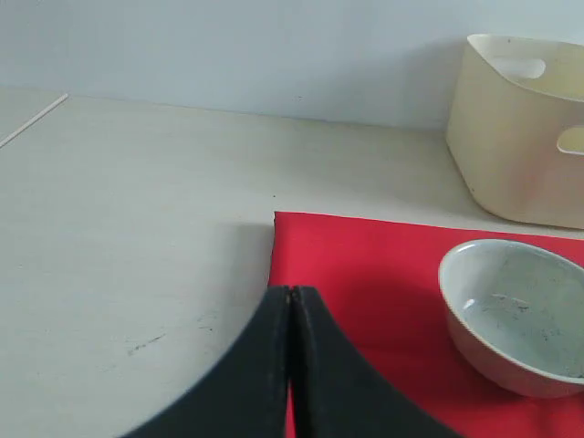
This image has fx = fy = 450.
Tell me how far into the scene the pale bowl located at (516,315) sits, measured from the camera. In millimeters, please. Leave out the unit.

347

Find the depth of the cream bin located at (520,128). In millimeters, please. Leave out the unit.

438

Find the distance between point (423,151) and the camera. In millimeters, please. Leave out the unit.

622

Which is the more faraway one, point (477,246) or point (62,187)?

point (62,187)

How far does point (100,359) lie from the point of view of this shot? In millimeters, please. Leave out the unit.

312

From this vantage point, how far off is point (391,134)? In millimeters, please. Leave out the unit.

659

